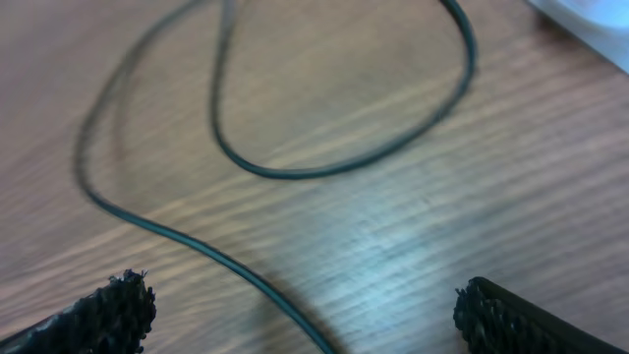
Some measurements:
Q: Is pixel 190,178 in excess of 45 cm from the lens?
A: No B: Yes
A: A
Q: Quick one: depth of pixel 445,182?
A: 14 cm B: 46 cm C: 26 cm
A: A
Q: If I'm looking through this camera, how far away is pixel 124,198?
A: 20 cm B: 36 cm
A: A
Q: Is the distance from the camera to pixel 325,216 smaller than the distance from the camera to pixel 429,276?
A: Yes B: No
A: B
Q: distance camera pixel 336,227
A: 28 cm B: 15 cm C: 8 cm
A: B
